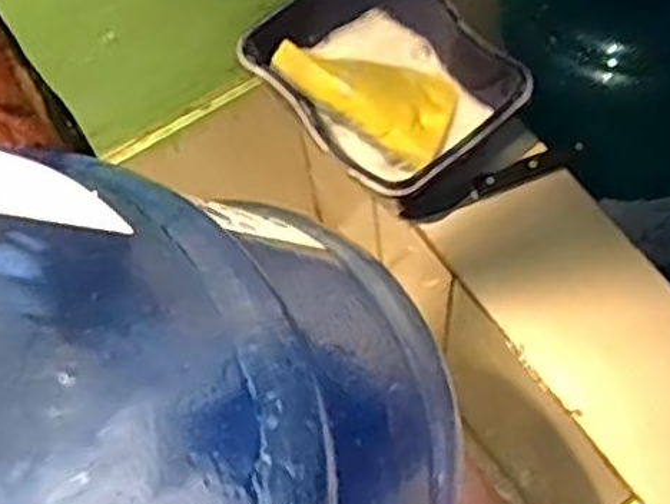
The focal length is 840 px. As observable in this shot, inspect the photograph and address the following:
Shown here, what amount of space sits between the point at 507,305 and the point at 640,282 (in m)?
0.109

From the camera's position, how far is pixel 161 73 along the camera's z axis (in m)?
0.702

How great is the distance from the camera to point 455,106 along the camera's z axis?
70.2 cm

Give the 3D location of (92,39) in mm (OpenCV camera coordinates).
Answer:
(-171, -154, 634)

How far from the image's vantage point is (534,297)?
664mm

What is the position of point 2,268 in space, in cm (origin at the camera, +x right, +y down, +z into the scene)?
(-7.6, 0.4, 20.8)

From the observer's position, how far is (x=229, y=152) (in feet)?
2.697

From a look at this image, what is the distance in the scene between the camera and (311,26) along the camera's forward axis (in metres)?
0.738

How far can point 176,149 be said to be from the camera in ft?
2.532

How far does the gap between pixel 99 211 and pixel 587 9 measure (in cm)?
61.1

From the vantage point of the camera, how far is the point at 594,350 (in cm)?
64.1

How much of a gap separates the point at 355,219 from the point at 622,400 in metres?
0.432

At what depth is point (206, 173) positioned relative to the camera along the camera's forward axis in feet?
2.659

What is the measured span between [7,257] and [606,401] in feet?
1.688

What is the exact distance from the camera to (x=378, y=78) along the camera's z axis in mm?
695

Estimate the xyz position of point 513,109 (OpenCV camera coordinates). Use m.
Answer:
(0.139, -0.111, 0.640)

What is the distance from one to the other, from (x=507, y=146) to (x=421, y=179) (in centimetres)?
11.8

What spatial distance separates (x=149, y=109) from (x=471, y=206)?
27.7cm
